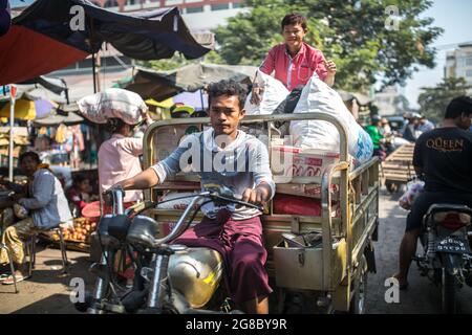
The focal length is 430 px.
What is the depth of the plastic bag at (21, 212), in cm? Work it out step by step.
Opposite edges: (19, 204), (19, 218)
Actual size ~ 15.4 cm
Size in the image = 218 - 204 = 14 px
Depth = focal length * actual size / size in the image = 430 * 15.4 / 14 = 473.0 cm
